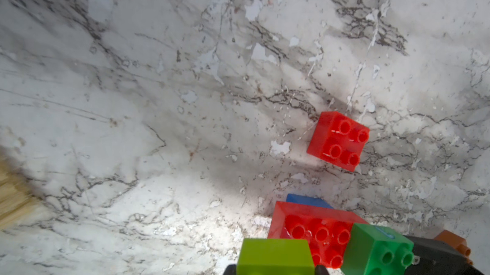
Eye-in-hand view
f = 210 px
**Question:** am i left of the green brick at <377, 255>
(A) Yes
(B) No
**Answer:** (A) Yes

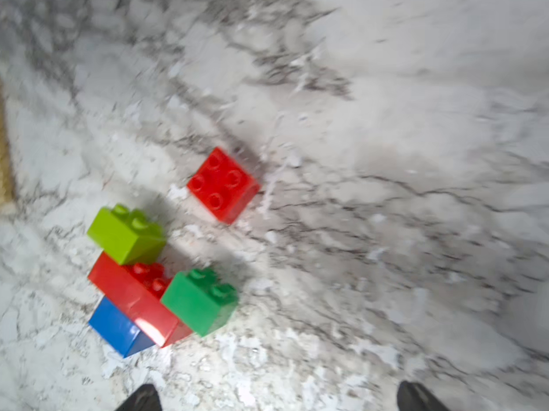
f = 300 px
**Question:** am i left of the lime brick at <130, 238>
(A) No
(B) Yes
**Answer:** (A) No

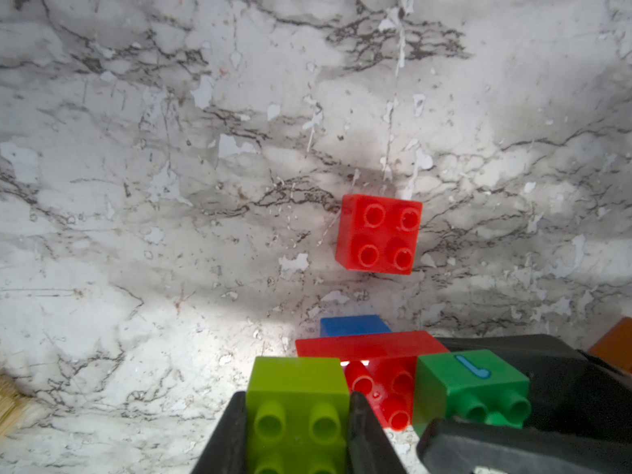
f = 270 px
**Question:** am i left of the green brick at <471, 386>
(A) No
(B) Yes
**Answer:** (B) Yes

